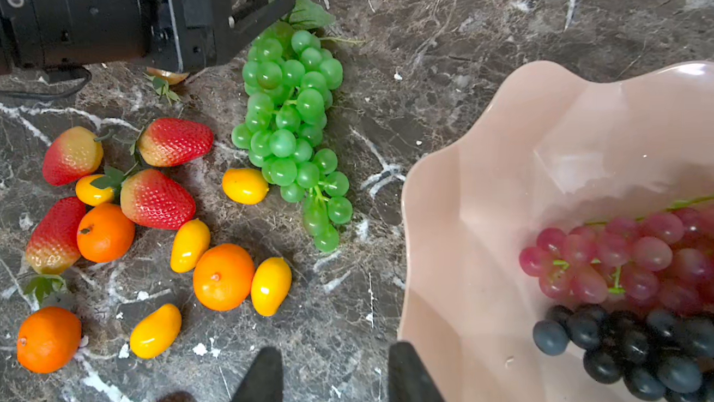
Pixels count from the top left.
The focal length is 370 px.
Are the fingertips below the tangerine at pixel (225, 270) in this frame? Yes.
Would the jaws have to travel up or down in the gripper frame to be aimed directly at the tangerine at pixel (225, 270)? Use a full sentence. In gripper coordinates, the vertical direction toward the tangerine at pixel (225, 270) is down.
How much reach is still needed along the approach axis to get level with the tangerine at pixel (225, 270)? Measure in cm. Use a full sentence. In the gripper's forward direction, the gap from the tips to the tangerine at pixel (225, 270) measures 13.5 centimetres.
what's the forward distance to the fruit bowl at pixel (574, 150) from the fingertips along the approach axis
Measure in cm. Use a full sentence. Ignoring sideways offset, the fruit bowl is ahead of the fingertips along the gripper's axis by 15.6 centimetres.
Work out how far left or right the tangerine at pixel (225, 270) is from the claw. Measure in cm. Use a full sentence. Seen from the wrist camera, the tangerine at pixel (225, 270) is offset from the fingertips by 7.5 centimetres left.
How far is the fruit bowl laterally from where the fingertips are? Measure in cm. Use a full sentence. The left/right gap between the gripper fingers and the fruit bowl measures 16.2 centimetres right.
